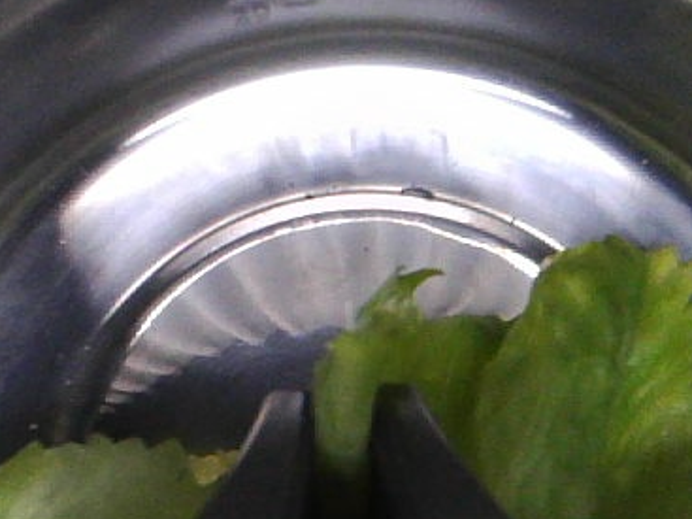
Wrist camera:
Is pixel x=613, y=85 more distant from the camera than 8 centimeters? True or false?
True
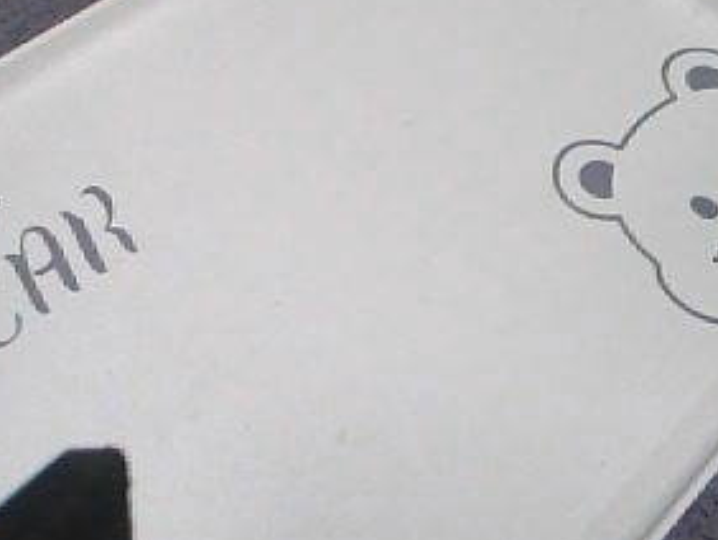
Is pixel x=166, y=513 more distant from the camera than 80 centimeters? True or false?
False
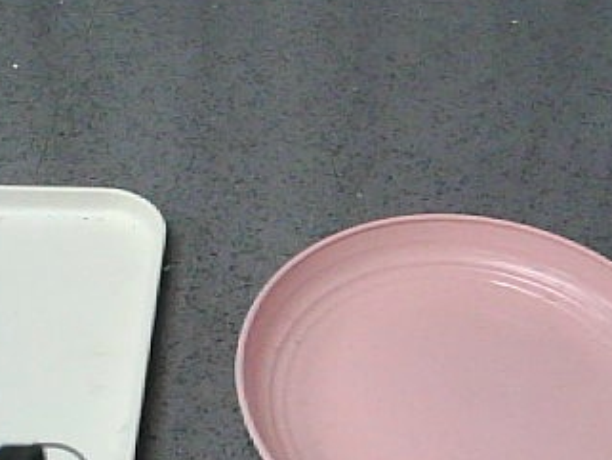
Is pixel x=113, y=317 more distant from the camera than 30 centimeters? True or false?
True
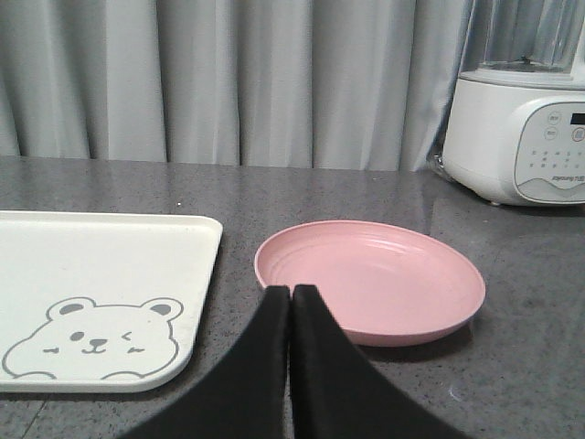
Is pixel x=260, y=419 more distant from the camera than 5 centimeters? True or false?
True
